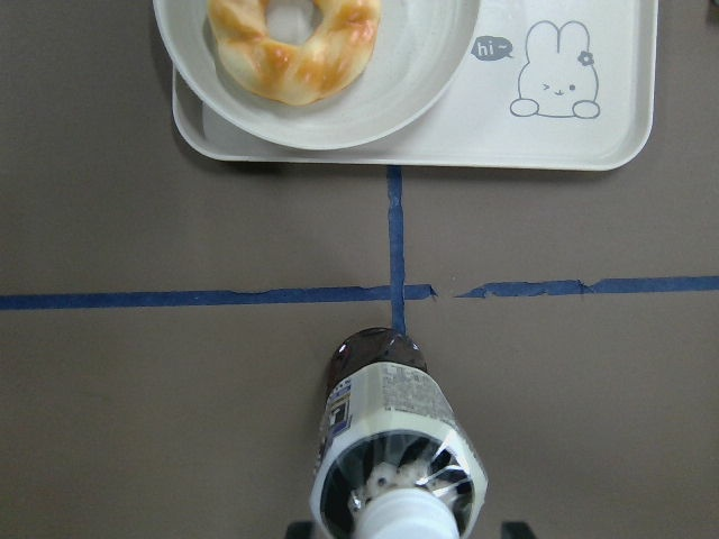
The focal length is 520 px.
Query: What's the distance to the surface at (61, 440) from the camera position? Measure in centimeters. Use a full sentence.
Result: The photo places the surface at (61, 440) at a depth of 35.0 centimetres.
Query: Is the separation between the surface at (281, 184) and the camera under 23 centimetres? Yes or no?
Result: no
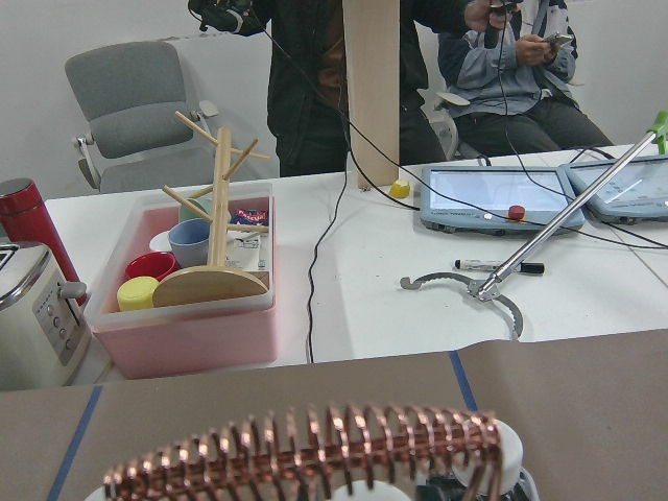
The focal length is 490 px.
Query: What's the distance to the surface at (43, 21) from the camera position? Measure in centimeters. Use a full sentence.
Result: The photo places the surface at (43, 21) at a depth of 197.5 centimetres.
Query: Is the separation between the surface at (586, 398) and the camera under 80 centimetres? Yes or no?
Result: yes
